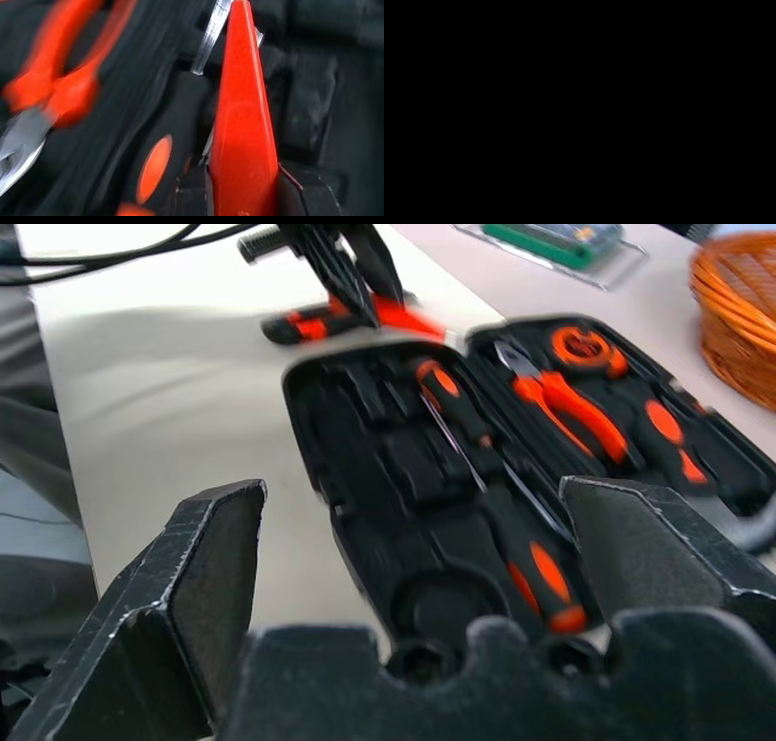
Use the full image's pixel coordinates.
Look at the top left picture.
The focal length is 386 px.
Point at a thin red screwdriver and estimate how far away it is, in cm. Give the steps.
Position in the image: (239, 147)
Edges: (213, 190), (275, 187)
Span in pixels = √((275 - 213)² + (190 - 187)²) = 62 px
True span ≈ 1.4 cm
Depth = focal length × true span / span in pixels = 386 × 1.4 / 62 = 8.7 cm
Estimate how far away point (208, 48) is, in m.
0.191
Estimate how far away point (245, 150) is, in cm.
9.2
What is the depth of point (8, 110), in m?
0.182
